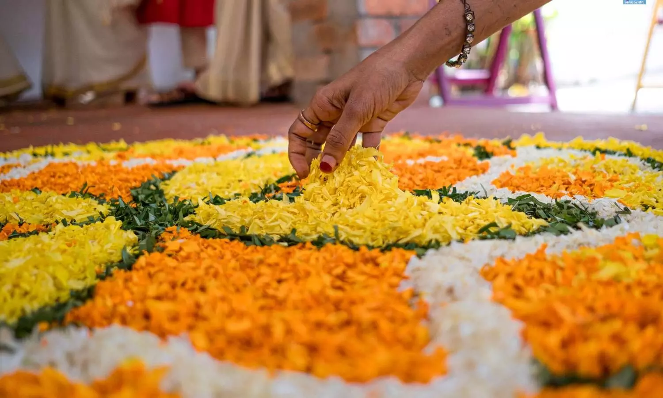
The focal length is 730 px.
### Camera distance of the sandal at x=176, y=98 in m? Digits only.
2.46

